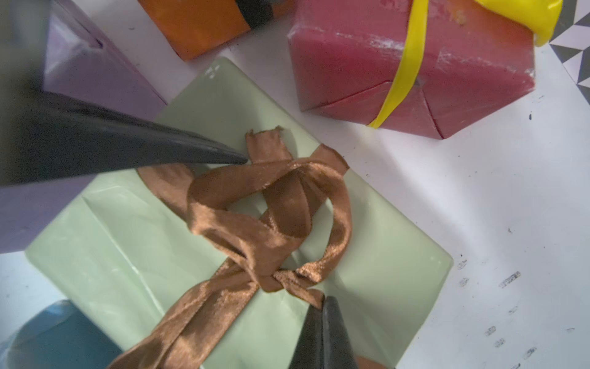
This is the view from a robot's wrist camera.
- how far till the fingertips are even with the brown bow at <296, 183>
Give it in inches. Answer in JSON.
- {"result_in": 1.4}
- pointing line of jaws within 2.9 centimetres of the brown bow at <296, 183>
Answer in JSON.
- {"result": false}
